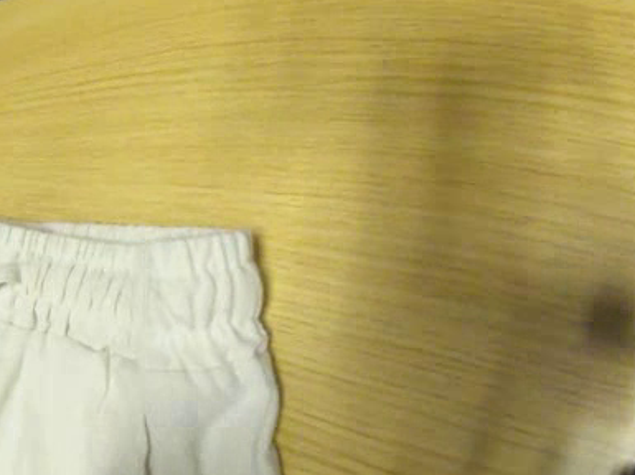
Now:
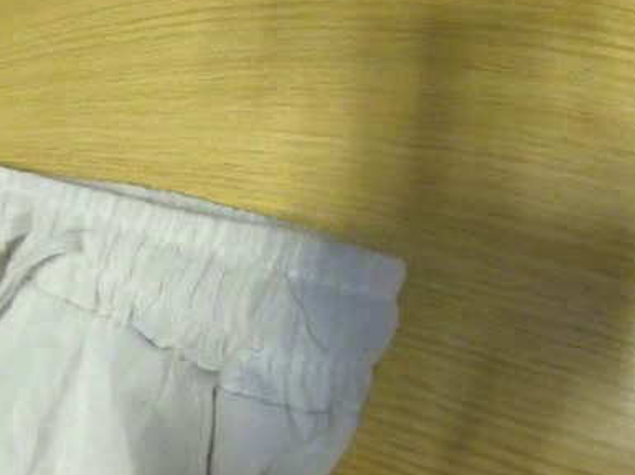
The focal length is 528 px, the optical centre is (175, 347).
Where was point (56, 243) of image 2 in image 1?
out of view
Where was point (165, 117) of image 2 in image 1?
[100, 169]
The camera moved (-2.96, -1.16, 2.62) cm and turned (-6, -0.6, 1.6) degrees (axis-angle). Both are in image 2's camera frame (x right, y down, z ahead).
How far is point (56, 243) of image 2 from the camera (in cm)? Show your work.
Match in image 1: out of view, so can't triangulate
Depth by eye ≈ 20.6 cm
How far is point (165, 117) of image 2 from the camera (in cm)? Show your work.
Match in image 1: (100, 169)
Lens distortion: too large to triangulate
Depth by eye ≈ 18.3 cm
